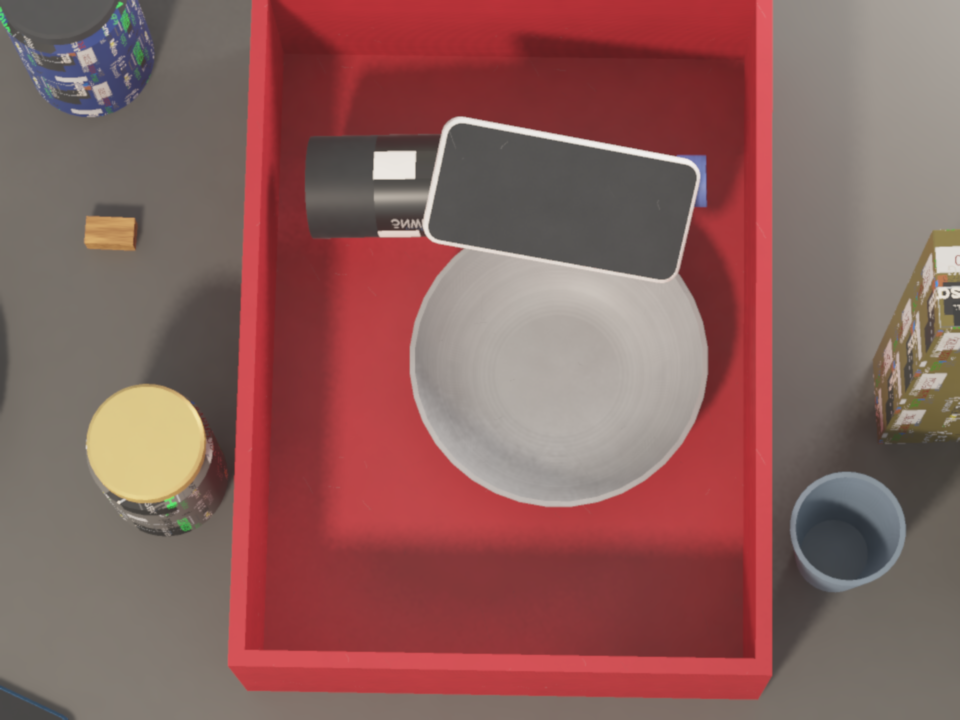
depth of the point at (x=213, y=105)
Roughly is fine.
~2.0 meters

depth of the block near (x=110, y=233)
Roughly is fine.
~1.9 meters

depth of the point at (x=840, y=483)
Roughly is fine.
~1.8 meters

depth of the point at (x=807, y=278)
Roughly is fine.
~1.9 meters

